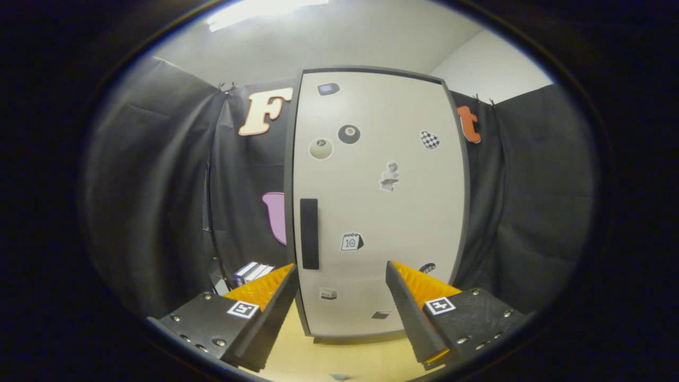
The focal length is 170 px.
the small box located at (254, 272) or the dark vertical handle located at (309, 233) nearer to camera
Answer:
dark vertical handle
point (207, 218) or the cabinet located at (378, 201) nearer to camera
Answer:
cabinet located at (378, 201)
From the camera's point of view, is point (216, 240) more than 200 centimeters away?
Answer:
Nope.
